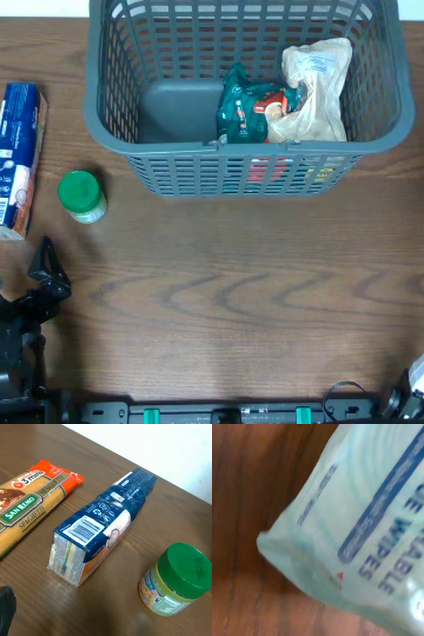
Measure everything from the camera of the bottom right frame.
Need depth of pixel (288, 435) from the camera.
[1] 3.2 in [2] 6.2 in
[1] 3.2 in
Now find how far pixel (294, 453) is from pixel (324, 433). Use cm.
1.5 cm.
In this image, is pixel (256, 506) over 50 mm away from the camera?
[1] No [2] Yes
[2] Yes
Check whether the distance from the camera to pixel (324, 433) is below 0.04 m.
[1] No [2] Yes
[1] No
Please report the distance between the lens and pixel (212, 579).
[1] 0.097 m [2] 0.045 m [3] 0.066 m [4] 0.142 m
[1] 0.097 m
